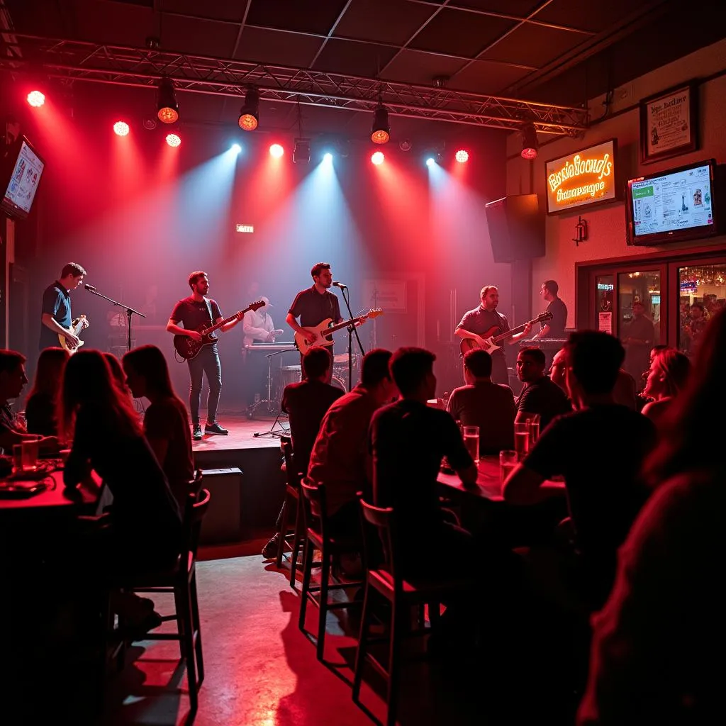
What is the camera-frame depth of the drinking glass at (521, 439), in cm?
314.3
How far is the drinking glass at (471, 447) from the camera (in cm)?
325.6
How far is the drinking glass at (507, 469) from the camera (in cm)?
287.1
